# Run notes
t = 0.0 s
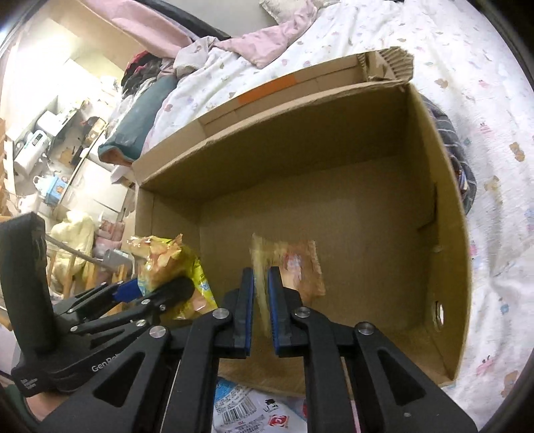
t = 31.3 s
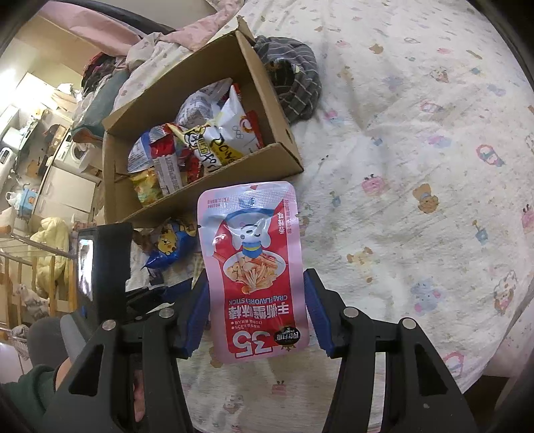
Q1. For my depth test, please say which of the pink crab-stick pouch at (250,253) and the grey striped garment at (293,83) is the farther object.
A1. grey striped garment

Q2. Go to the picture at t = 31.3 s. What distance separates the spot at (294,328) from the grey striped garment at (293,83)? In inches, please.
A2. 10.1

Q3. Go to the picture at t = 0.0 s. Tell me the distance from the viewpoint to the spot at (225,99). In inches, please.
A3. 17.1

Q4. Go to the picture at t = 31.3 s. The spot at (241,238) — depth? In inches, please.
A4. 4.4

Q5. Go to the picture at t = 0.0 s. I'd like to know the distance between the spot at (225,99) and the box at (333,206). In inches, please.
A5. 15.8

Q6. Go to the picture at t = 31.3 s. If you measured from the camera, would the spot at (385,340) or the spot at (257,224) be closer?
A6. spot at (385,340)

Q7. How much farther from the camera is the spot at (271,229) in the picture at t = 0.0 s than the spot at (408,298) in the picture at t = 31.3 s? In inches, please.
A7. 4.2

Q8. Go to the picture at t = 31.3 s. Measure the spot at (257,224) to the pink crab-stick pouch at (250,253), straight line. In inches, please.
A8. 0.6

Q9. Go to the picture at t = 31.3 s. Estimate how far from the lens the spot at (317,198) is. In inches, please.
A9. 7.9

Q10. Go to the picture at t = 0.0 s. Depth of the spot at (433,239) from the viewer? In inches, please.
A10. 4.3

